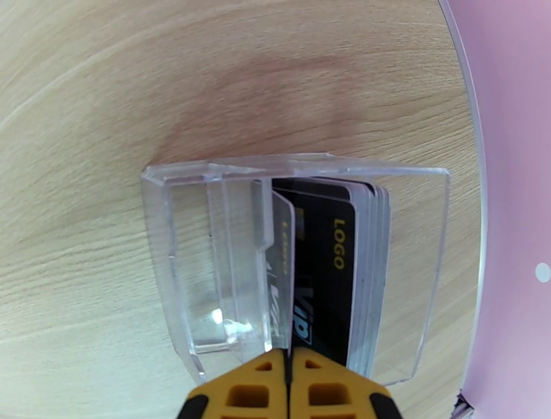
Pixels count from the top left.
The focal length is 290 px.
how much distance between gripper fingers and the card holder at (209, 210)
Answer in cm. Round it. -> 8 cm
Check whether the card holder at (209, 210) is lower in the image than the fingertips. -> no
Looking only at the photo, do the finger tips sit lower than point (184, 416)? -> no
